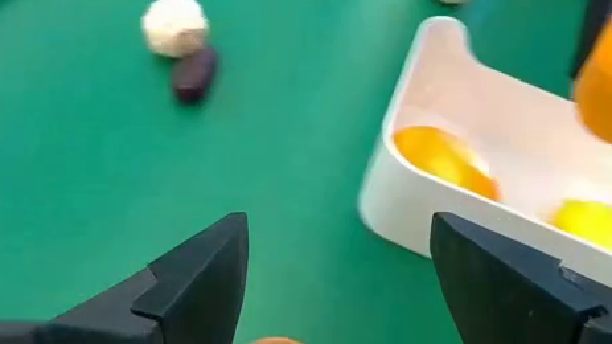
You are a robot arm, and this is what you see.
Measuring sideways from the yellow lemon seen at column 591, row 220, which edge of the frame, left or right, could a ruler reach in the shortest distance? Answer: Right.
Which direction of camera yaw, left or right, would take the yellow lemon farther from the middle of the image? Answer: Left.
